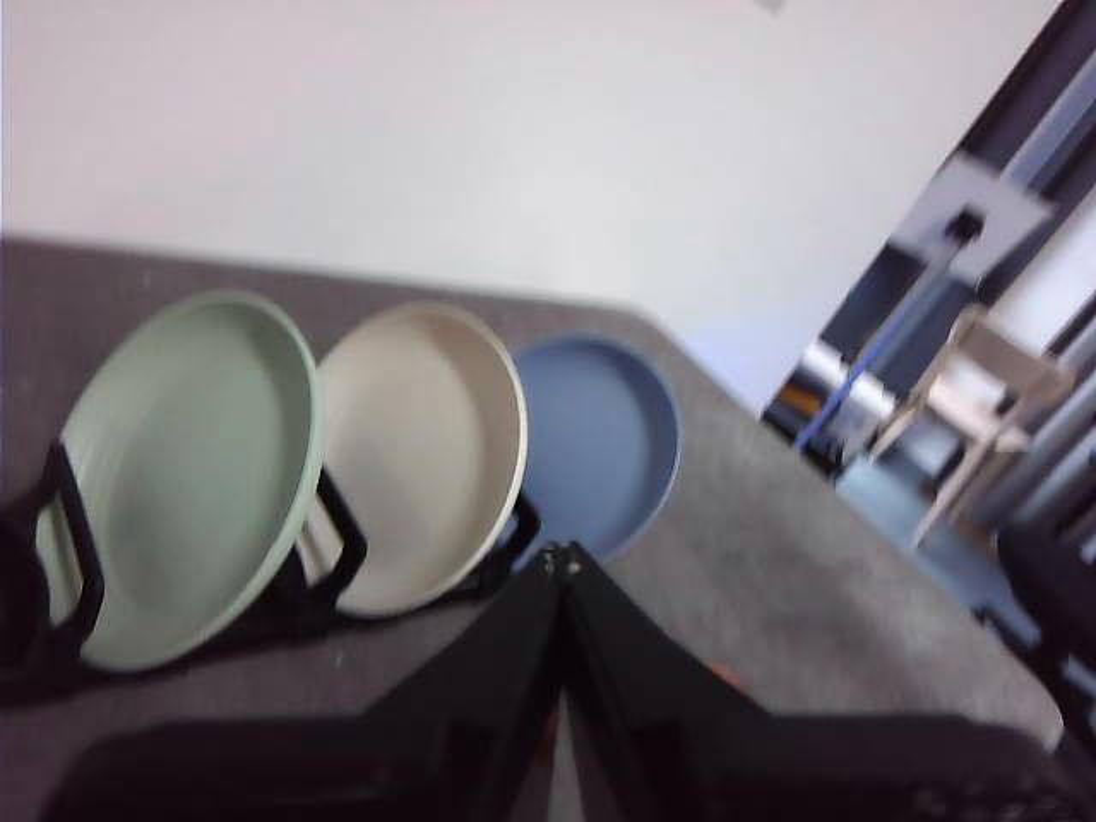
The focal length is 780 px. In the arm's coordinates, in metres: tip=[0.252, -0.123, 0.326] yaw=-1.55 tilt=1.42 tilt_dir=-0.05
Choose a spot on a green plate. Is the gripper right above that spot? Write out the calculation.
Green plate: pixel (182, 473)
Going straight down, the gripper lands: below the image
Error right in the image ~ -0.122 m
Error up in the image ~ 0.257 m
Image right, in the arm's axes = (cos(yaw), sin(yaw)) = (cos(-1.55), sin(-1.55)) = (0.021, -1.000)
Image up, in the arm's axes = (-sin(yaw), cos(yaw)) = (1.000, 0.021)
Move = error right * image right + error up * image up = -0.122 * (0.021, -1.000) + 0.257 * (1.000, 0.021) = (0.254, 0.127) m
Target = tip + move = (0.252, -0.123) + (0.254, 0.127) = (0.506, 0.004) m
Distance to move = sqrt(0.254**2 + 0.127**2) = 0.284 m
Lined up (within 0.02 m)? 0.284 >= 0.02, so no
